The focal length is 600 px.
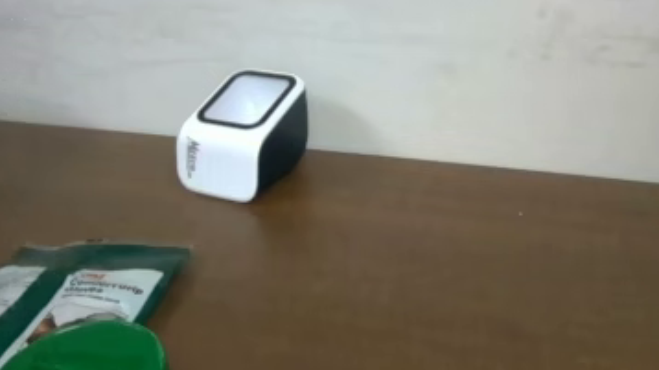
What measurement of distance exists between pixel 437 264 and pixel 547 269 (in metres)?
0.084

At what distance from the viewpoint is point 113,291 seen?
0.405 metres

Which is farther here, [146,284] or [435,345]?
[146,284]

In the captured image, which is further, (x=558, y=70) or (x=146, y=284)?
(x=558, y=70)

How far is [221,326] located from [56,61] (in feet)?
1.564

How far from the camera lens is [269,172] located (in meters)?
0.565

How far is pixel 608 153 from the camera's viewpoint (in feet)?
1.882

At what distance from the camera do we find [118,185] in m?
0.598

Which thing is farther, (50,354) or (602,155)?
(602,155)

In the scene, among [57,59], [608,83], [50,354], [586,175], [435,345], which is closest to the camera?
[50,354]

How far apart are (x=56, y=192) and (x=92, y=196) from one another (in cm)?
4.0

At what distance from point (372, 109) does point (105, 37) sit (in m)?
0.312

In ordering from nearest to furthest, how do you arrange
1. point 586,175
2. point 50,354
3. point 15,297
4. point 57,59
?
point 50,354 < point 15,297 < point 586,175 < point 57,59

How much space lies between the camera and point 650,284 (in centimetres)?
41.8

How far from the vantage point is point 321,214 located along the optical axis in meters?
0.530

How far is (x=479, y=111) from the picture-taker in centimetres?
59.6

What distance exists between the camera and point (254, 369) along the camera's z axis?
356mm

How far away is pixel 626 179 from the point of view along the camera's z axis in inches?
22.77

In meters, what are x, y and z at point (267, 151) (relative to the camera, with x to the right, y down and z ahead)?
(-0.054, -0.029, 0.548)

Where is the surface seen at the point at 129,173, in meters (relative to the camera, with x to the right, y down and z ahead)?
(-0.200, -0.010, 0.621)

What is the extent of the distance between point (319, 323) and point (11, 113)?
1.890ft

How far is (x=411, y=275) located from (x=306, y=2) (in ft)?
1.016

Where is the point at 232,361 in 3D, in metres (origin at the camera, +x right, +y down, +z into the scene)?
(-0.058, 0.107, 0.362)
